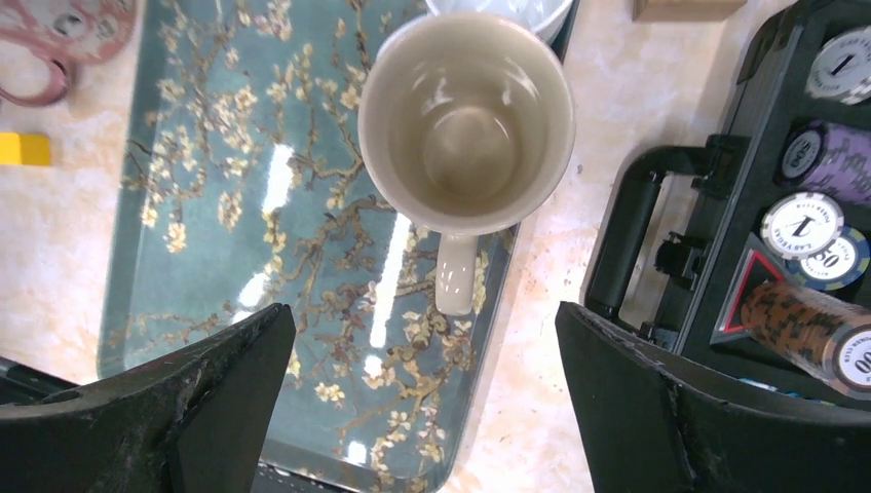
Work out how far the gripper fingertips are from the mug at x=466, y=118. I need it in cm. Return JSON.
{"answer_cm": 20.6}
